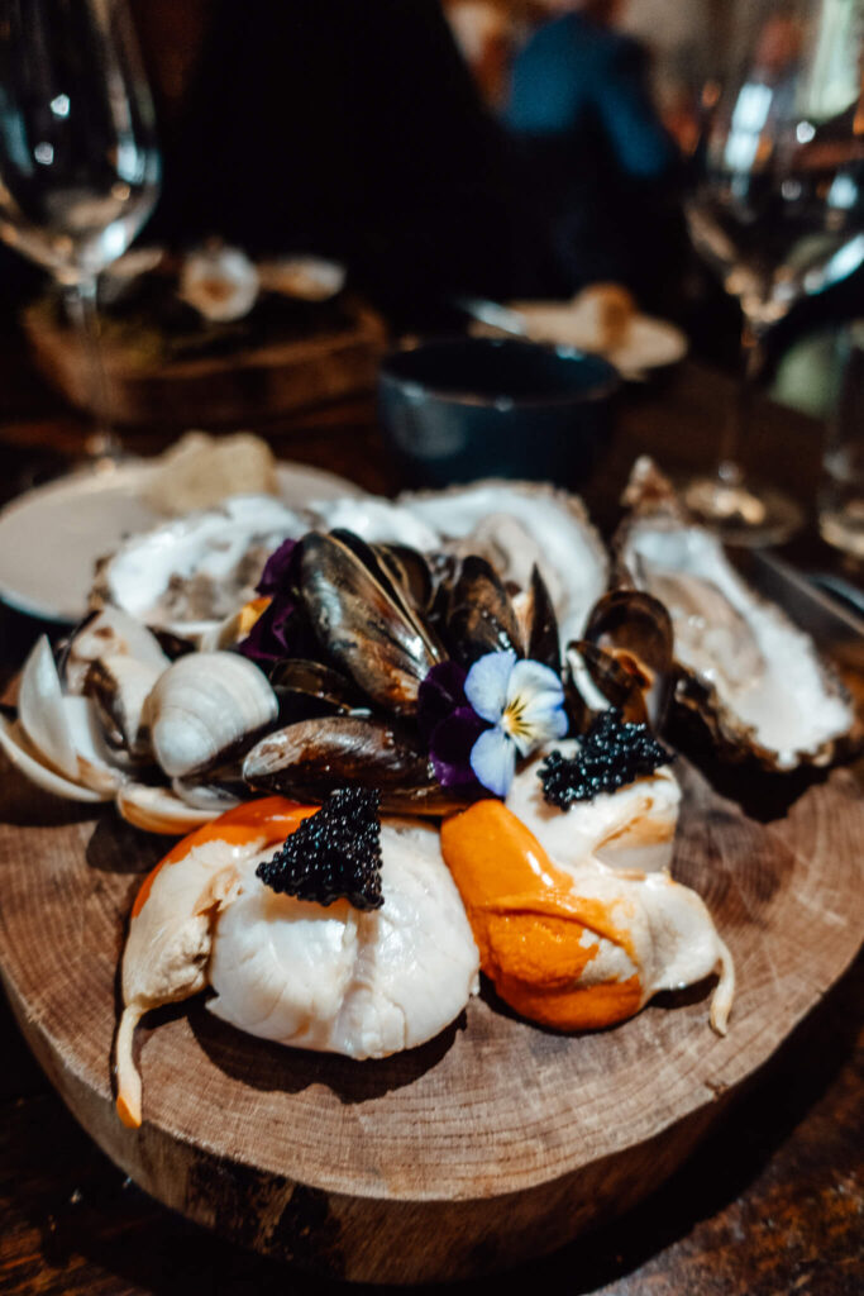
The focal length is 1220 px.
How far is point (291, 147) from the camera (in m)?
1.058
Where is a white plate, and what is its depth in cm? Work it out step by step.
Location: (581, 336)
Edge pixels: (475, 325), (685, 355)
Span in pixels = sqrt((685 - 475)^2 + (355 - 325)^2) = 212 px
Real span ≈ 13.4 cm
Distance = focal length * real span / span in pixels = 1220 * 13.4 / 212 = 77.1 cm
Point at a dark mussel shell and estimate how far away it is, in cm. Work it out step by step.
Location: (347, 762)
Edge pixels: (249, 752), (464, 804)
Span in pixels = sqrt((464 - 249)^2 + (804 - 752)^2) = 221 px
Real span ≈ 5.5 cm
Distance = focal length * real span / span in pixels = 1220 * 5.5 / 221 = 30.4 cm
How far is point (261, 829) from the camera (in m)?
0.301
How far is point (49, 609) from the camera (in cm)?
41.0
